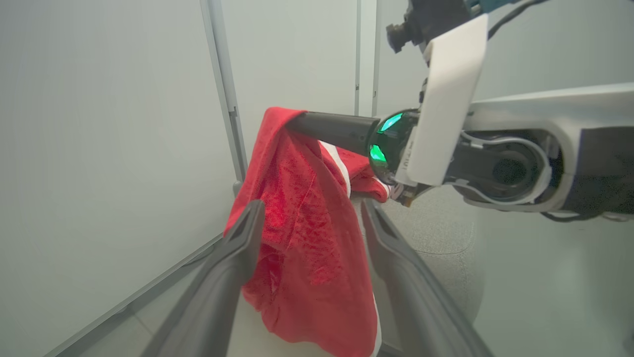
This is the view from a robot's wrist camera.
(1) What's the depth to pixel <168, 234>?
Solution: 0.723 metres or so.
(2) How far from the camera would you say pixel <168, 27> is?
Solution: Roughly 0.607 metres from the viewpoint.
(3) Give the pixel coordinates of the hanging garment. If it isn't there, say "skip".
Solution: <306, 233>
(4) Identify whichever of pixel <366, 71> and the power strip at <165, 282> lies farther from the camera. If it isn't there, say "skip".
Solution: skip
